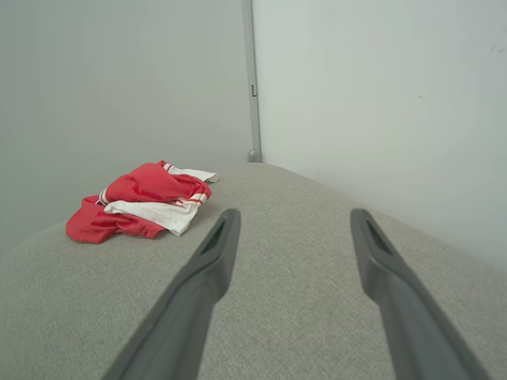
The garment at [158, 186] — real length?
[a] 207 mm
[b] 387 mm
[a] 207 mm
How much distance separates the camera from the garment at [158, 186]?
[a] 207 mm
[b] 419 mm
[b] 419 mm
